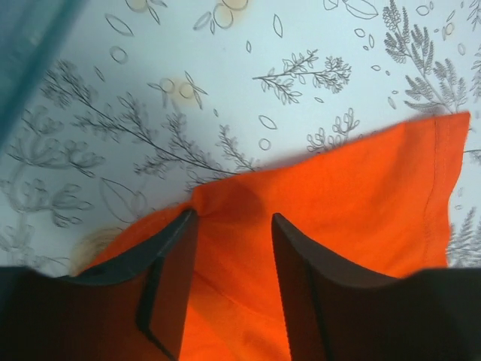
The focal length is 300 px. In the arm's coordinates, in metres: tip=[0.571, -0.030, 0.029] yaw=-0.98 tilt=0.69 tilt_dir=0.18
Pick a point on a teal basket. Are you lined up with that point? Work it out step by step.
Teal basket: pixel (34, 25)
Going straight down, the gripper lands at: (229, 215)
Gap right in the image ≈ -0.077 m
Gap up in the image ≈ 0.084 m
Image right, in the arm's axes = (cos(yaw), sin(yaw)) = (cos(-0.98), sin(-0.98)) = (0.557, -0.830)
Image up, in the arm's axes = (-sin(yaw), cos(yaw)) = (0.830, 0.557)
Move = gap right × image right + gap up × image up = -0.077 × (0.557, -0.830) + 0.084 × (0.830, 0.557) = (0.027, 0.111) m
Target = tip + move = (0.571, -0.030) + (0.027, 0.111) = (0.598, 0.081) m
Length of the move = √(0.027² + 0.111²) = 0.114 m
Lined up (within 0.02 m)? 0.114 ≥ 0.02, so no
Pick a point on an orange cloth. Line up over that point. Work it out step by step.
Orange cloth: pixel (370, 198)
Going straight down, the gripper lands at: (229, 215)
Gap right in the image ≈ 0.087 m
Gap up in the image ≈ 0.003 m
Image right, in the arm's axes = (cos(yaw), sin(yaw)) = (cos(-0.98), sin(-0.98)) = (0.557, -0.830)
Image up, in the arm's axes = (-sin(yaw), cos(yaw)) = (0.830, 0.557)
Move = gap right × image right + gap up × image up = 0.087 × (0.557, -0.830) + 0.003 × (0.830, 0.557) = (0.051, -0.071) m
Target = tip + move = (0.571, -0.030) + (0.051, -0.071) = (0.622, -0.101) m
Length of the move = √(0.051² + (-0.071)²) = 0.087 m
Lined up before moving (within 0.02 m)? 0.087 ≥ 0.02, so no
